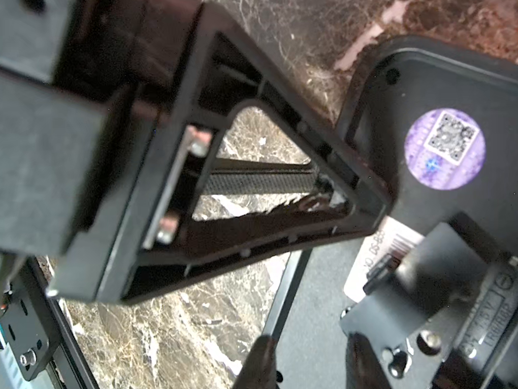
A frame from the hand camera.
Measured from the fingertips in the gripper frame, the purple sticker lies 4.2 cm right, 4.2 cm up and 3.2 cm forward.
